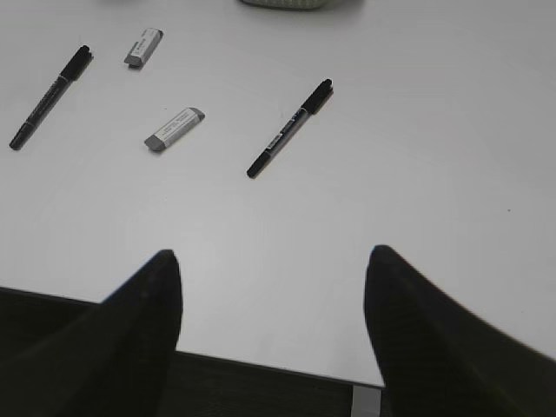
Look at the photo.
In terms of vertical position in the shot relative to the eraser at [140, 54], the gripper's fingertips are further down.
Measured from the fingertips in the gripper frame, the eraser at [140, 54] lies 0.137m to the left, 0.019m up and 0.380m forward.
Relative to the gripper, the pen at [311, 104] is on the right.
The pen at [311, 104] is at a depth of 0.422m.
